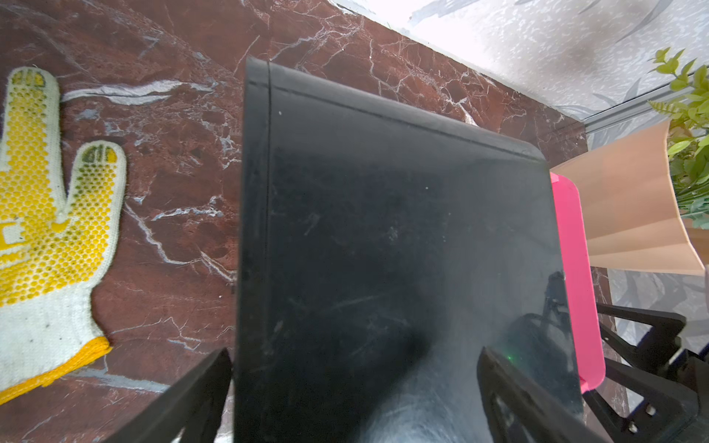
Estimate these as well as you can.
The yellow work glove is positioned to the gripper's left.
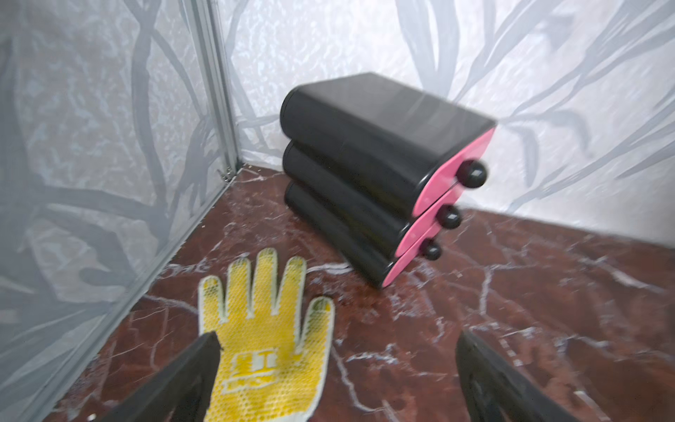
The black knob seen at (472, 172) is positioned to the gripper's right.
